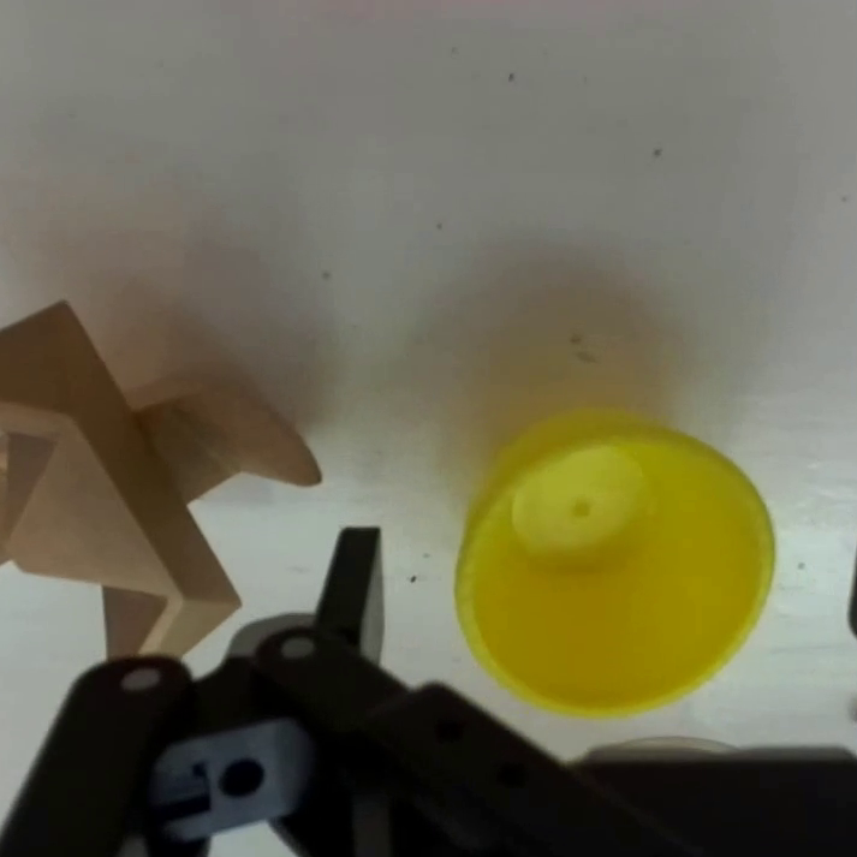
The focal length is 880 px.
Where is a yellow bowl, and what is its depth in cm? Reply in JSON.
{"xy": [614, 563], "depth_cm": 18.7}
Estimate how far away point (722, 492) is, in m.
0.163
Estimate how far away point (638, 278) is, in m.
0.176
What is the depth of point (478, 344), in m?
0.178
